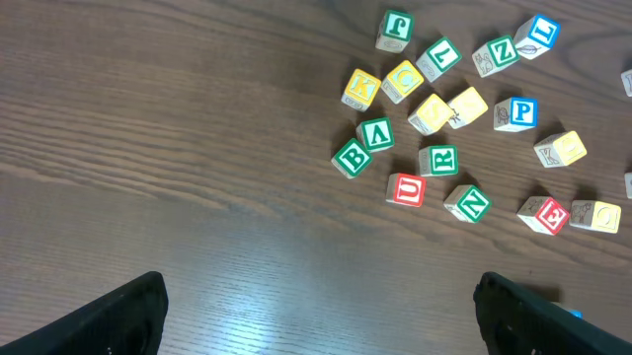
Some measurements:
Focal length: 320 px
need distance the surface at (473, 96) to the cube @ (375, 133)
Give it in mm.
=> I'd say 114 mm.
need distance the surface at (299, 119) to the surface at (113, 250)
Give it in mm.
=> I'd say 243 mm.
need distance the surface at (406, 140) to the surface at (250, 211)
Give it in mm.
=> I'd say 190 mm.
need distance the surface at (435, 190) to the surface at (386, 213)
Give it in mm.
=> I'd say 62 mm.
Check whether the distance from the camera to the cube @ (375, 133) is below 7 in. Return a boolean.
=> false
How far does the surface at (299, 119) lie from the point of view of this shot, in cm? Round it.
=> About 36 cm from the camera.
